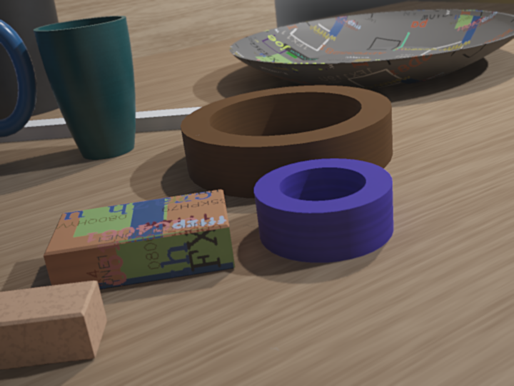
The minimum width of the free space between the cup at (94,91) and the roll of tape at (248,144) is 4.0 centimetres.
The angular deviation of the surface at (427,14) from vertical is 44°.
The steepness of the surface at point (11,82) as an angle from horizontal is 87°.
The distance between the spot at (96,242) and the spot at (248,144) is 8.4 centimetres.
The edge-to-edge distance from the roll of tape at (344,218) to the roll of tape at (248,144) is 0.8 centimetres.
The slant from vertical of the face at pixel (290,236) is 0°.
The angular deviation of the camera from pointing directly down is 67°.
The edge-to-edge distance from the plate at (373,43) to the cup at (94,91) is 9.8 centimetres.
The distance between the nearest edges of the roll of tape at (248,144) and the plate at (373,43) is 4.0 centimetres.
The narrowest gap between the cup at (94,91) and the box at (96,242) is 10.7 centimetres.
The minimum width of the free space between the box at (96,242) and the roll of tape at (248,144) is 2.9 centimetres.
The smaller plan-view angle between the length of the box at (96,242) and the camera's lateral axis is 7°.
